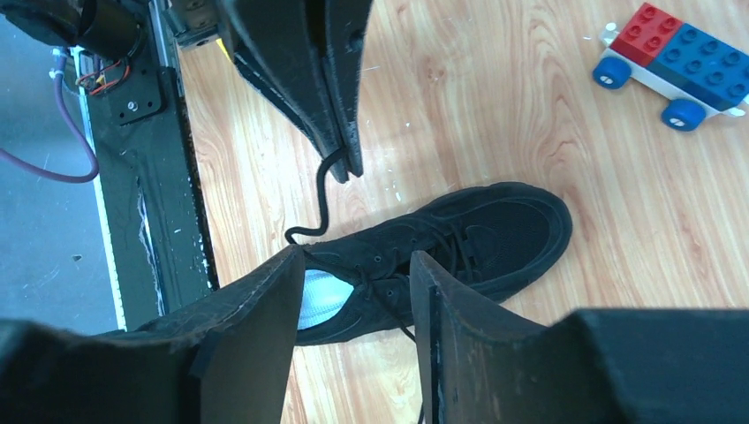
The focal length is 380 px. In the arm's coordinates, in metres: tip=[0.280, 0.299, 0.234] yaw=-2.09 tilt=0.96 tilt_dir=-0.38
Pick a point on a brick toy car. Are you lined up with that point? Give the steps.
Brick toy car: at (676, 65)
Where the gripper would land, going straight down: (398, 246)
Gap right in the picture ≈ 0.205 m
Gap up in the picture ≈ 0.132 m
Picture right, in the arm's axes = (cos(yaw), sin(yaw)) = (cos(-2.09), sin(-2.09)) = (-0.496, -0.868)
Picture up, in the arm's axes = (-sin(yaw), cos(yaw)) = (0.868, -0.496)
Move = gap right · picture right + gap up · picture up = 0.205 · (-0.496, -0.868) + 0.132 · (0.868, -0.496) = (0.013, -0.243) m
Goal = tip + move = (0.280, 0.299) + (0.013, -0.243) = (0.293, 0.056) m
Length of the move = √(0.013² + (-0.243)²) = 0.243 m
Lined up (within 0.02 m)? 0.243 ≥ 0.02, so no
